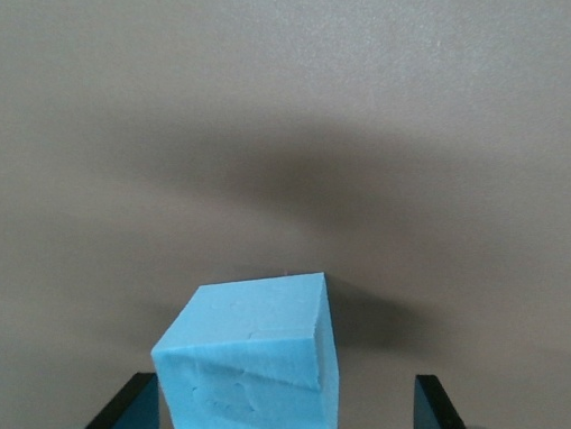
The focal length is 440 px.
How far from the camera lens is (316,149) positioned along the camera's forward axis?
18.6 cm

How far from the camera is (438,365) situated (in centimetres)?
21.2

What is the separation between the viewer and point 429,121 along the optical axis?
177 mm

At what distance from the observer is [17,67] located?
7.52 inches

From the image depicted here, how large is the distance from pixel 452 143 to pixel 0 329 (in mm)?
242

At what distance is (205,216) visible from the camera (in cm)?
20.2

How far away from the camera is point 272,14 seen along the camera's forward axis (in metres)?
0.172

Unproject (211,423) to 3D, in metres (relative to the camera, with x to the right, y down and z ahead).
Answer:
(-0.026, 0.075, 0.157)

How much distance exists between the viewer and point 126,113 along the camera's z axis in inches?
7.54

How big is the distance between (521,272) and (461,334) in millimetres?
41

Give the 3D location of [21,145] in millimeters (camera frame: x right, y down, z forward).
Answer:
(-117, -31, 201)

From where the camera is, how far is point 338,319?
0.689 ft

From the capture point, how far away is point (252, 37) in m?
0.176

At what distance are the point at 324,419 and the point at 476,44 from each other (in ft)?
0.502

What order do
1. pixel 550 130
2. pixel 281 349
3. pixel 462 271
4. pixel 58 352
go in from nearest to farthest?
pixel 281 349 < pixel 550 130 < pixel 462 271 < pixel 58 352

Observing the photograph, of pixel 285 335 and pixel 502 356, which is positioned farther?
pixel 502 356

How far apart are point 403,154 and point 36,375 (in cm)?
22.3

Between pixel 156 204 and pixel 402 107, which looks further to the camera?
pixel 156 204

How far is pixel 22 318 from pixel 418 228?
203 mm

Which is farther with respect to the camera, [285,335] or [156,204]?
[156,204]

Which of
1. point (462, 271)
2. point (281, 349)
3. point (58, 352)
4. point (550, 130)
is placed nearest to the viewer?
point (281, 349)

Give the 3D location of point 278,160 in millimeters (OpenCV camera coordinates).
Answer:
(-3, -24, 190)

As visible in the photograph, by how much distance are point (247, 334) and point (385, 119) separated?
0.333ft
